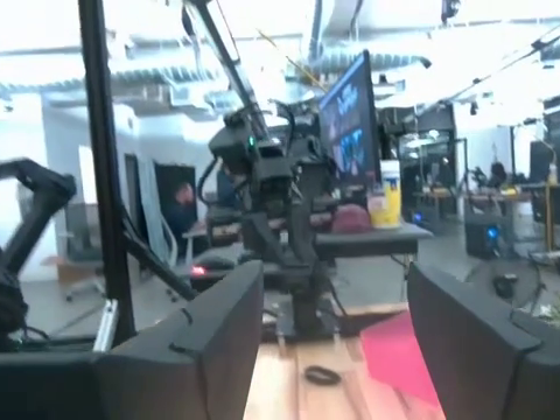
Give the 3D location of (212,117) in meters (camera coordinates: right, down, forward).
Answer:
(-0.904, -1.261, 5.229)

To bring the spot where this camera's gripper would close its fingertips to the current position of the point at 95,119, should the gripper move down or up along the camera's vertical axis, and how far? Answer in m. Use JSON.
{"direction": "up", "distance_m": 0.184}

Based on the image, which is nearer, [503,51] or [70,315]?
[70,315]

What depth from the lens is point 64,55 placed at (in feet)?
14.71

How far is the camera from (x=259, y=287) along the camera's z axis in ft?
0.30

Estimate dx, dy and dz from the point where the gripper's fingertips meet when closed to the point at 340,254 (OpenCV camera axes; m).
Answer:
(0.154, 0.108, 0.958)

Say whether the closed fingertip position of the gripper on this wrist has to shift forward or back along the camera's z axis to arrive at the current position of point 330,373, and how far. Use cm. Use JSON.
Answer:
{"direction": "forward", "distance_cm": 47.6}

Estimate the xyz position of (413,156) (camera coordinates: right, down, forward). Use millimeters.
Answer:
(1849, -733, 5130)

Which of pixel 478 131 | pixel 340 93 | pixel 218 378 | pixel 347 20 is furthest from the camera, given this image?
pixel 478 131

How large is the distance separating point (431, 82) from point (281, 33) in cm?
203.1

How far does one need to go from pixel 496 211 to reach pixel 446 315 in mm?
5291

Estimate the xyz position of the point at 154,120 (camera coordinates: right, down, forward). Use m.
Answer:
(-1.660, -1.187, 5.151)

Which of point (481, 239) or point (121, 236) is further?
point (481, 239)

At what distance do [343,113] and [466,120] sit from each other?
438.1 centimetres

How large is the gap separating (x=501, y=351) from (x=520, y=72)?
5.71 m

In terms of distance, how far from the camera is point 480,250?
450.4 centimetres

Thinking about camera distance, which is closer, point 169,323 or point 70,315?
point 169,323

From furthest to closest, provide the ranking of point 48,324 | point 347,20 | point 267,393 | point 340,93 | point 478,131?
point 478,131
point 347,20
point 48,324
point 340,93
point 267,393

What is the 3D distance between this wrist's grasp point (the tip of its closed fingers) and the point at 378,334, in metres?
0.54

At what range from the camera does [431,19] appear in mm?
4162

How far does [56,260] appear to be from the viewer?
15.211 feet

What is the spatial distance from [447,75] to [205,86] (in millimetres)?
3138

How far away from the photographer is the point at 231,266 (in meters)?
1.14

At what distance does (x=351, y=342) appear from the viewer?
0.70m

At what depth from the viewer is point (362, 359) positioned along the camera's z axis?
2.071 feet

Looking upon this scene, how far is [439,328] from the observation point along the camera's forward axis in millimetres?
85

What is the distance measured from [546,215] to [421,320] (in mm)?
4878
